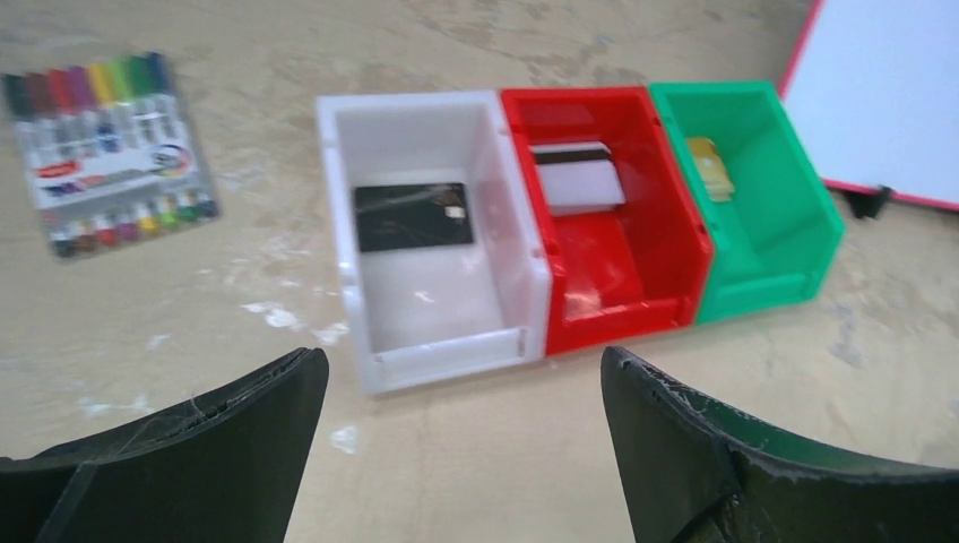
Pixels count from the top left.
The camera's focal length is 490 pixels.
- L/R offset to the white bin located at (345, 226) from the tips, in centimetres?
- 7.2cm to the left.
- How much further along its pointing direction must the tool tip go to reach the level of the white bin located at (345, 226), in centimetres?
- About 12.4cm.
